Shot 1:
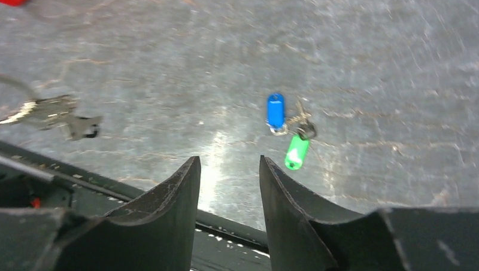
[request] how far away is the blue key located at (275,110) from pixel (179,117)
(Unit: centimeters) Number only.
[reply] 14.3
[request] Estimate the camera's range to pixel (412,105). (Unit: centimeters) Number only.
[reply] 31.3
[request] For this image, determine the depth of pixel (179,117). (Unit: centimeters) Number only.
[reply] 38.3
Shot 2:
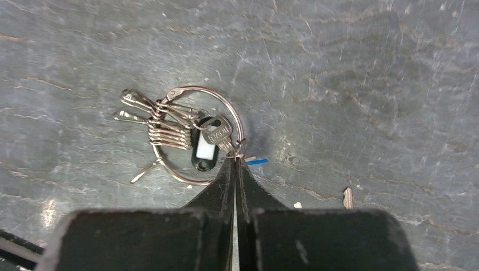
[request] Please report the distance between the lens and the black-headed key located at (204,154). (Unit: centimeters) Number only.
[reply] 21.1
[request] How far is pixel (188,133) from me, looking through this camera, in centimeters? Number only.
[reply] 20.9
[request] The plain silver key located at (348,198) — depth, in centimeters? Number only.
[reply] 21.1
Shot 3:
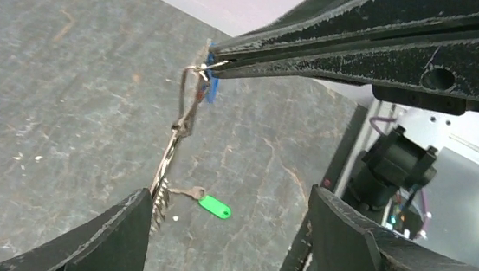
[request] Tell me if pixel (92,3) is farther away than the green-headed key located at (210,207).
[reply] Yes.
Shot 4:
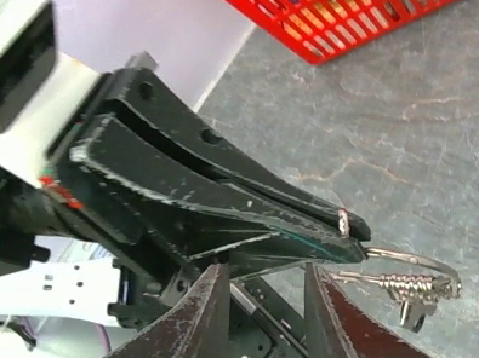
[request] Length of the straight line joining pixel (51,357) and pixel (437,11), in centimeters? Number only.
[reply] 70.1
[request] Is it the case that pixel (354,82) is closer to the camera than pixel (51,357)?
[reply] Yes.
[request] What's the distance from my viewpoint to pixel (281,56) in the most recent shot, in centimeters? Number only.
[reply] 72.1
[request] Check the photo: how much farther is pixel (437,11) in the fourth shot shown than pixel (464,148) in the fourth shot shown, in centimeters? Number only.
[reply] 8.0
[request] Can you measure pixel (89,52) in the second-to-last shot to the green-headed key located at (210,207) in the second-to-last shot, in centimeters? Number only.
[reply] 37.7
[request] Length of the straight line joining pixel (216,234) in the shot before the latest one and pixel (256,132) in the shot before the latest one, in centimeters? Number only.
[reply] 21.6
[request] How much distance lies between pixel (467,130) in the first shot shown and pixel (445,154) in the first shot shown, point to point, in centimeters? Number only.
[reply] 3.5
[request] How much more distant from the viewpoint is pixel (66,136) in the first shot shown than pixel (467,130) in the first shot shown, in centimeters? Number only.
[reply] 13.1
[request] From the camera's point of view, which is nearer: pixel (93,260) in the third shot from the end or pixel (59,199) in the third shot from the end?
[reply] pixel (93,260) in the third shot from the end
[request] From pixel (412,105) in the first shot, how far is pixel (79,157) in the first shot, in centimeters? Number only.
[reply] 49.6
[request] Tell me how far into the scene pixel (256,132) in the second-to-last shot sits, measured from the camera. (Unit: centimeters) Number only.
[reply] 64.8
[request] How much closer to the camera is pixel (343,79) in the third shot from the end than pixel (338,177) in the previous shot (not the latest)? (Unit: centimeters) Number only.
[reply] 42.9
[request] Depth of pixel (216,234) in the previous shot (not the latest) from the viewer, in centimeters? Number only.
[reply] 49.1
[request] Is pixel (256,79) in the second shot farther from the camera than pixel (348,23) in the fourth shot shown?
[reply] No.
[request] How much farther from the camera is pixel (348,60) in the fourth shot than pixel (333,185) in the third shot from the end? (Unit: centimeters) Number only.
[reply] 43.6
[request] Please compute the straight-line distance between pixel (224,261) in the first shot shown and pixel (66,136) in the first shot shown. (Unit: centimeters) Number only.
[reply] 33.3
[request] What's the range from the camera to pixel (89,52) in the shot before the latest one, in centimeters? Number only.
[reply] 67.7
